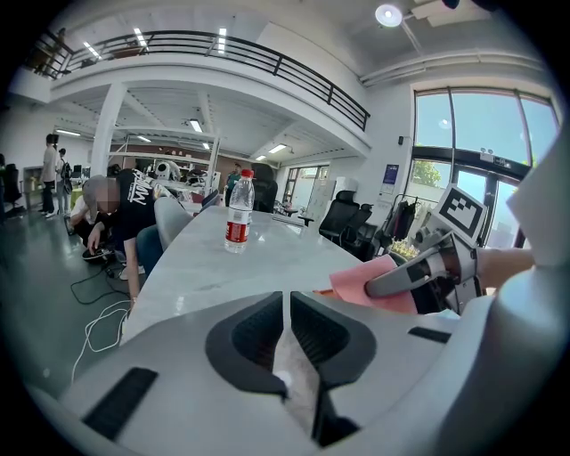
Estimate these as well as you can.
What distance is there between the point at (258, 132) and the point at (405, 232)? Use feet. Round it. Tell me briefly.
They're about 14 feet apart.
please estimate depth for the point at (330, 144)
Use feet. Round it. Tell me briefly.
It's 11 feet away.
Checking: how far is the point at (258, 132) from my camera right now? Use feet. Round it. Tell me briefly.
The point at (258, 132) sits about 11 feet away.
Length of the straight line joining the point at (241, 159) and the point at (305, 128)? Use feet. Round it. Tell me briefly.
I get 11 feet.
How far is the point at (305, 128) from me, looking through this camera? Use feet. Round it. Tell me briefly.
Looks like 9 feet.
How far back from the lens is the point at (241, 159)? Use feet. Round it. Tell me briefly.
17 feet or so.
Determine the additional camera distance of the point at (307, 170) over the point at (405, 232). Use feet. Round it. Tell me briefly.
Depth difference is 9 feet.
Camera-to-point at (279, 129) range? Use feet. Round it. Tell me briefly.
Roughly 10 feet from the viewpoint.
